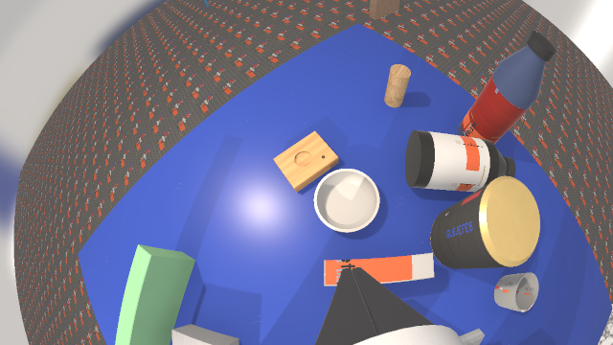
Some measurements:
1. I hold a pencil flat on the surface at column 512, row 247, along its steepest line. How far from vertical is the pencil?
90°
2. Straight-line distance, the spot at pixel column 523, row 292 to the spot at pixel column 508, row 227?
16.4 cm
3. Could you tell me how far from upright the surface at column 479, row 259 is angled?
0°
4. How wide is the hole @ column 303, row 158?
2.1 cm
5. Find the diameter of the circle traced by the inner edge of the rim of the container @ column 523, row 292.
4.2 cm
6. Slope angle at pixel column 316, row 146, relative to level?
0°
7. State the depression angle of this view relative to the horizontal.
66°
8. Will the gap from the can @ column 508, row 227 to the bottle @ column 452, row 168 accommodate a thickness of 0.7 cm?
yes
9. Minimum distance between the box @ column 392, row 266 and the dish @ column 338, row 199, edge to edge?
2.8 cm
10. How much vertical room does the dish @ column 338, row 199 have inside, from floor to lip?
1.8 cm
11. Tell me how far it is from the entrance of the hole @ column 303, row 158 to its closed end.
0.3 cm
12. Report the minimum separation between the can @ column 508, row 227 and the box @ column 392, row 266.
2.3 cm
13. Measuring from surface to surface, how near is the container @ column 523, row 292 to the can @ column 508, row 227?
5.3 cm
